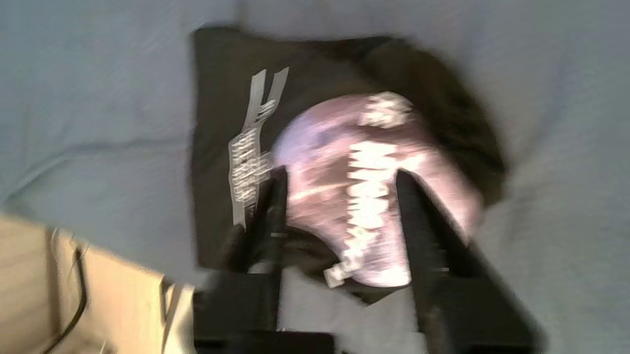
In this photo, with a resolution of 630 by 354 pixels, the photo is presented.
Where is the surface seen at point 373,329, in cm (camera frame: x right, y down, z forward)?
(6.0, 15.8, 33.3)

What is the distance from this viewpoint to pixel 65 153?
42.3 cm

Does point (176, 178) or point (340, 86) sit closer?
point (340, 86)

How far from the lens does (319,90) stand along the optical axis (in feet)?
0.741

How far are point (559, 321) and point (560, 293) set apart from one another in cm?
2.6

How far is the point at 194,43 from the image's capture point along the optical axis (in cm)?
32.0

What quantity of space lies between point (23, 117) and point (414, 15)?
53.0 cm

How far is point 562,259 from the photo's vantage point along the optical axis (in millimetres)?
256

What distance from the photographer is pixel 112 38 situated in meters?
0.369

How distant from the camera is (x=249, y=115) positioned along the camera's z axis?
0.283m

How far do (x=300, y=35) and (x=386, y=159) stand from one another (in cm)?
16.3

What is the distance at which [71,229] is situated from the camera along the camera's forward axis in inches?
18.49

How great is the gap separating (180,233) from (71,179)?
18.6 centimetres

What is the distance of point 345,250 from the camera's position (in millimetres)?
222

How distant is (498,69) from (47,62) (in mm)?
528

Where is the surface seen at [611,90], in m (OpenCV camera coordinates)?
(0.212, -0.064, 0.226)

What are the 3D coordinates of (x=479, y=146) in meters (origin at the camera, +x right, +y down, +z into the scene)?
(0.123, -0.025, 0.238)

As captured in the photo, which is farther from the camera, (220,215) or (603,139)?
(220,215)

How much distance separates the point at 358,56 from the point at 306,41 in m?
0.057

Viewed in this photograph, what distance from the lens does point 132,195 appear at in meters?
0.401

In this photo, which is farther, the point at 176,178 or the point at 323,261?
the point at 176,178
